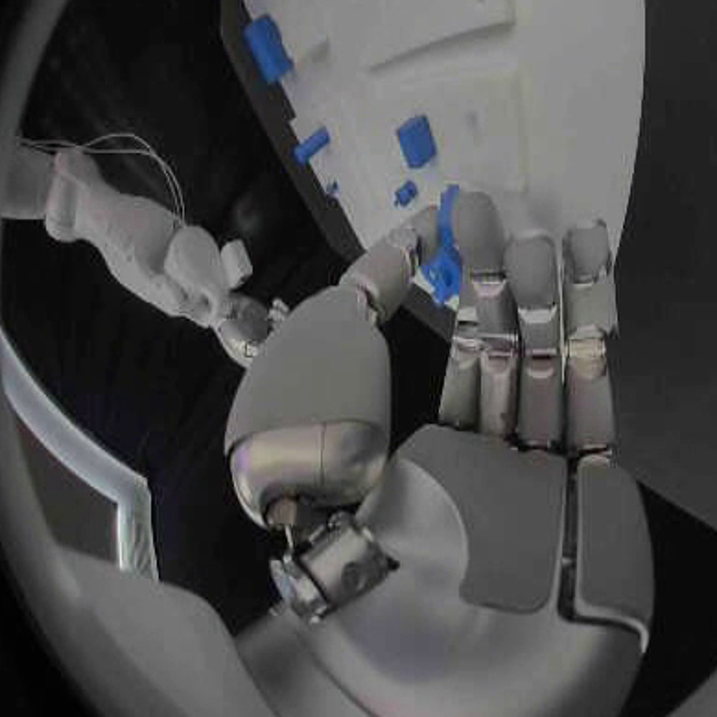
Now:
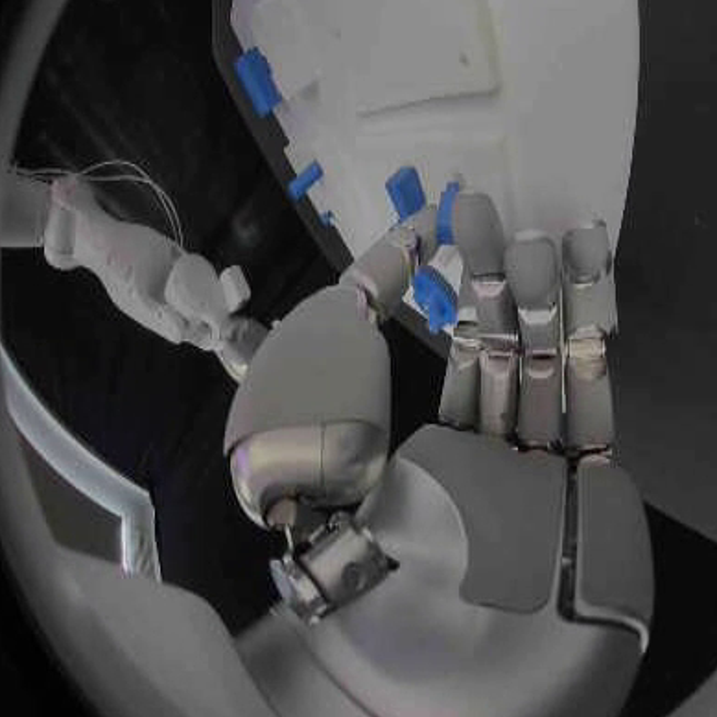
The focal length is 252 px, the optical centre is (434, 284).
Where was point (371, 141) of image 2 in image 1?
[380, 94]
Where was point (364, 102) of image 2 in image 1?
[375, 52]
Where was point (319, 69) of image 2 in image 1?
[330, 26]
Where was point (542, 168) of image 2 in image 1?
[557, 108]
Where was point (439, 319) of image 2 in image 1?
[446, 290]
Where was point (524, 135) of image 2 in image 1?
[538, 74]
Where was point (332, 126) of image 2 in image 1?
[340, 86]
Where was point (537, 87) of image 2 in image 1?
[551, 24]
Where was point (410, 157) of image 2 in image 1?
[420, 105]
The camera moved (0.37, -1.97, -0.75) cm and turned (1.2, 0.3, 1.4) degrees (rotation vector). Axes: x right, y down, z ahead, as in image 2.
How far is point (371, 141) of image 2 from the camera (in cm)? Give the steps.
In image 1: (380, 94)
Lens distortion: too large to triangulate
Depth ≈ 15.6 cm
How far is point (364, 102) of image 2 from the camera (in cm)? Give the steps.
In image 1: (375, 52)
Lens distortion: too large to triangulate
Depth ≈ 13.4 cm
